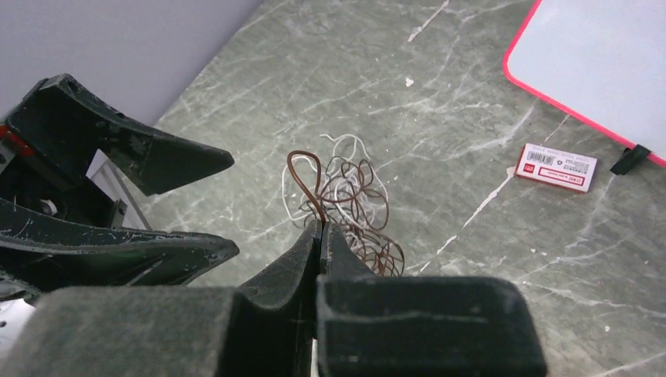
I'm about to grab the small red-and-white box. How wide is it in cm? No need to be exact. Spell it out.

four centimetres

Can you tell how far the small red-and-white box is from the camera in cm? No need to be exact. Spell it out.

thirty-six centimetres

